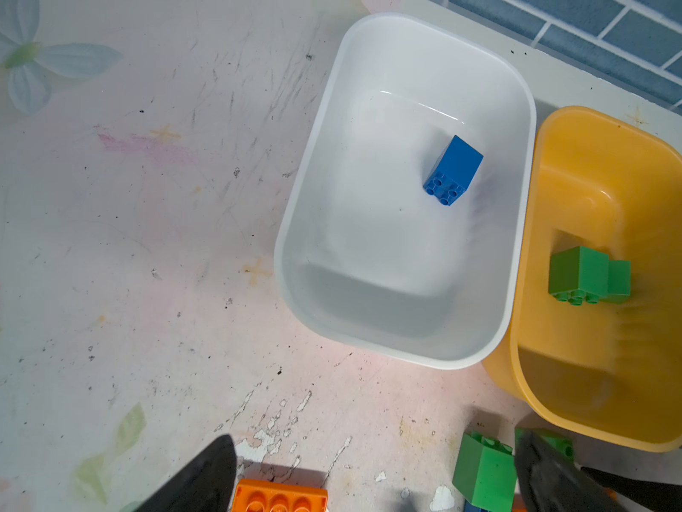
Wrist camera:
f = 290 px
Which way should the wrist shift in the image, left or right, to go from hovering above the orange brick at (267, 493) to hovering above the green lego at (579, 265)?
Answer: right
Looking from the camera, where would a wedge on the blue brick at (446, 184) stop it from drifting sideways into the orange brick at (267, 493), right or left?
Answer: left
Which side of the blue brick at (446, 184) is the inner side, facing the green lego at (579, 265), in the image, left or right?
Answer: right
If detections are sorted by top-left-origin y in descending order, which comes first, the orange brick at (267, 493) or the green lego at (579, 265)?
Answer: the orange brick
